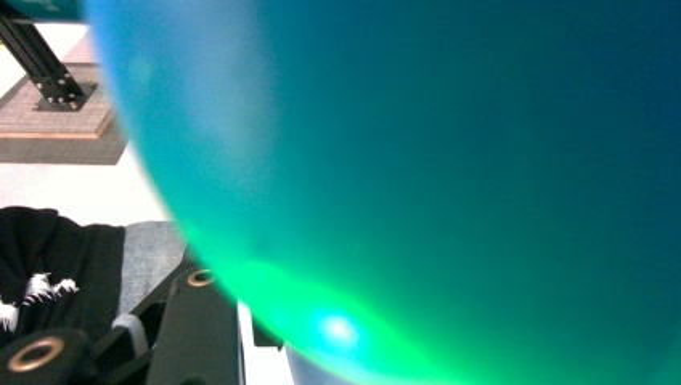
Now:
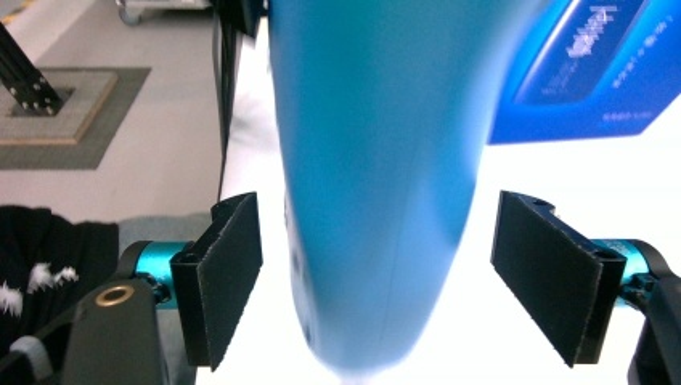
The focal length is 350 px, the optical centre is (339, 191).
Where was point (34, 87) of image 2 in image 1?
[59, 82]
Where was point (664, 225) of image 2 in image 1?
out of view
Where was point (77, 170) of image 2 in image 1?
[97, 165]
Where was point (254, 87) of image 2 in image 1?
hidden
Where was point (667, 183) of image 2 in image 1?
out of view
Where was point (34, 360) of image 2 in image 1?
on the gripper
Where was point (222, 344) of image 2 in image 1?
on the gripper
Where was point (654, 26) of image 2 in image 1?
out of view
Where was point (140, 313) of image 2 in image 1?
on the gripper
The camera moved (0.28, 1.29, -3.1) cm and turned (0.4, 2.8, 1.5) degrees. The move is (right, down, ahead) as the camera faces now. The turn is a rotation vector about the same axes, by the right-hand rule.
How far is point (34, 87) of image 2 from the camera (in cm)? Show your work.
Match in image 1: (59, 82)
Lens distortion: small
Corrected for the turn = (59, 82) rotated by (-0.4, -2.8, -1.5) degrees = (28, 88)
Shift in x = 28 - 34 = -6 px, too small to triangulate
Depth ≈ 136.9 cm
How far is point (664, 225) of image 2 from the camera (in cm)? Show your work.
Match in image 1: out of view, so can't triangulate
Depth ≈ 26.3 cm
